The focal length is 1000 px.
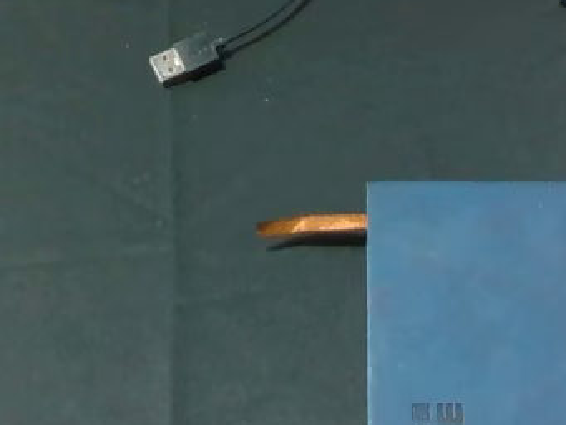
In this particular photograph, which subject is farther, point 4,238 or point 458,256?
point 4,238

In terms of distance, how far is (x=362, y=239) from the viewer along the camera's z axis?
411mm

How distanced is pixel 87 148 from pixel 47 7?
0.092 meters

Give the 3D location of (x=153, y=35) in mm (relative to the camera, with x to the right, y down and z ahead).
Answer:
(-61, -84, 486)

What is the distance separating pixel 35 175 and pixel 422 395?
0.196m

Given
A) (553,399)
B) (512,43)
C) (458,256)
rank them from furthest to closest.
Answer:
1. (512,43)
2. (458,256)
3. (553,399)

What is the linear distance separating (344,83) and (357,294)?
4.40 inches

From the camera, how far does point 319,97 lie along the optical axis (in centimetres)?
45.8

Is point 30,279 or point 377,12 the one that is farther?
point 377,12

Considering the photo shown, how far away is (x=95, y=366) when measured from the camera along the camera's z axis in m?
0.387

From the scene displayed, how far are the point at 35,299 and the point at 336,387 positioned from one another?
0.415 feet

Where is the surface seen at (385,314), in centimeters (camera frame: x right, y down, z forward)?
(3.9, 3.9, 37.7)

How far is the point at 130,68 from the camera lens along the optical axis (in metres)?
0.474

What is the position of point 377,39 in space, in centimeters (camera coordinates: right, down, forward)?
(4.5, -8.2, 47.5)

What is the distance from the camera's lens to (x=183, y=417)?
1.221 ft

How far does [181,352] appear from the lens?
1.272 ft

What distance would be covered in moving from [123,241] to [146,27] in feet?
0.401

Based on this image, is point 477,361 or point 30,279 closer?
point 477,361

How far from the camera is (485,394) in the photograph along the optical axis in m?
0.356

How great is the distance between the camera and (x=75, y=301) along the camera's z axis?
1.328 ft

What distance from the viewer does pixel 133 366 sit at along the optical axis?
386mm

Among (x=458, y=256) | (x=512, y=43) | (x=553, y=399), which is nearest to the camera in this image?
(x=553, y=399)

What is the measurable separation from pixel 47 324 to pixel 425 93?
19.3cm
